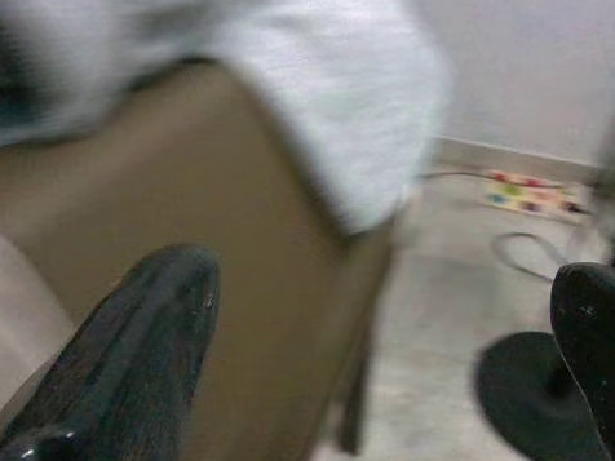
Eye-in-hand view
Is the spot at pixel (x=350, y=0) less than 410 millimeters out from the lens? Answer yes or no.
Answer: Yes
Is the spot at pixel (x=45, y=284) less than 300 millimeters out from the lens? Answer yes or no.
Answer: Yes
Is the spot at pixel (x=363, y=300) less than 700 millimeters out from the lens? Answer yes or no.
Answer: Yes
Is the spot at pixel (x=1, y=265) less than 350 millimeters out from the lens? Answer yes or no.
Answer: Yes
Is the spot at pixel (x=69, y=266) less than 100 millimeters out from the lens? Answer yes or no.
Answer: No
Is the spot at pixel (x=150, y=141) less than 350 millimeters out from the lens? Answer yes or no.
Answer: Yes
